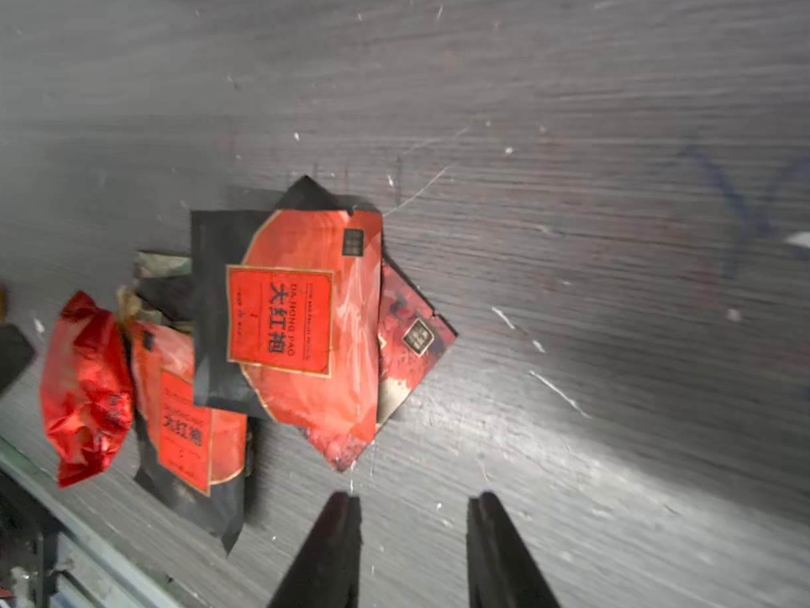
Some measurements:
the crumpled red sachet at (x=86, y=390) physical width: 5.0 cm
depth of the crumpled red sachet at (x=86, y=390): 22.1 cm
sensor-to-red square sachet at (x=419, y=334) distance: 16.1 cm
